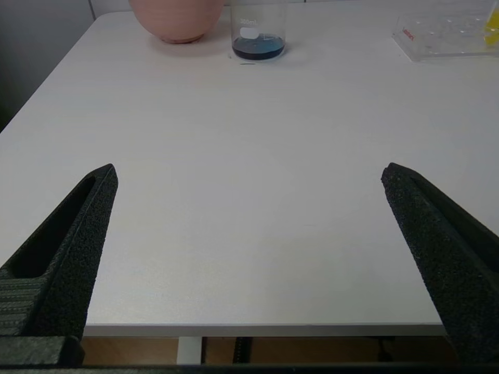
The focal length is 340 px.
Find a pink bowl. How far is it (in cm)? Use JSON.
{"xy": [176, 19], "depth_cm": 45.9}
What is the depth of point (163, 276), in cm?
23.7
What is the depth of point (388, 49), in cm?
45.4
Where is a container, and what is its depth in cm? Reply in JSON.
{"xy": [266, 31], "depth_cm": 43.2}
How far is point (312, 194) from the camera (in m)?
0.28
